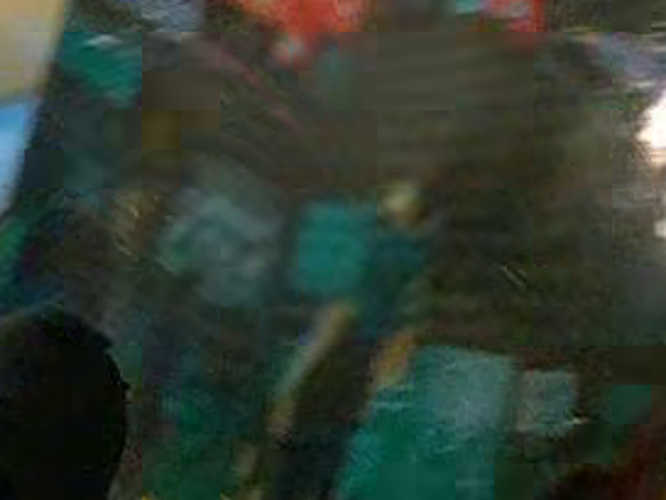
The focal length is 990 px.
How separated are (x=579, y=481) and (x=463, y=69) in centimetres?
5.4

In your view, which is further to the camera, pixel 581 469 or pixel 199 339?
pixel 199 339

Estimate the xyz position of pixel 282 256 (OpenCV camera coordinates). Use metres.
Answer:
(-0.007, 0.001, 0.147)

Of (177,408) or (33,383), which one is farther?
(177,408)

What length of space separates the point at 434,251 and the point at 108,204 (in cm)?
6.5

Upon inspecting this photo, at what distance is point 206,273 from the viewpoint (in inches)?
6.17

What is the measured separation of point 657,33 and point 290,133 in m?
0.056

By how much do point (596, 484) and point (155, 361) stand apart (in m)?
0.078

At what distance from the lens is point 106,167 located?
0.171 m

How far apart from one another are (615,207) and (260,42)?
0.062 m

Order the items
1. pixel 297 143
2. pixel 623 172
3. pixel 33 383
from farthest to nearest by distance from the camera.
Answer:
pixel 297 143
pixel 623 172
pixel 33 383

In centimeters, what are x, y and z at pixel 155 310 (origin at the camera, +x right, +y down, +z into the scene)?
(-2.9, 1.0, 16.4)

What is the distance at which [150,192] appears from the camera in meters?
0.165

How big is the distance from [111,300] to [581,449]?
0.087m

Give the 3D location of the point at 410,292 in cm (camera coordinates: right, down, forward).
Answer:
(1.0, 0.6, 13.3)

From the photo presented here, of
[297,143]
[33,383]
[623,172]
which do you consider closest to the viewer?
[33,383]

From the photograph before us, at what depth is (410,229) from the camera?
0.133 metres

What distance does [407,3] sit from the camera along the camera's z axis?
5.29 inches

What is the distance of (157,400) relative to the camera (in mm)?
163

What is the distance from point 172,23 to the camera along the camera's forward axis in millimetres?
162

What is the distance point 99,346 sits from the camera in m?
0.096

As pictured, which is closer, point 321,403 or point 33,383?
point 33,383

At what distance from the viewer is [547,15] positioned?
4.77 inches
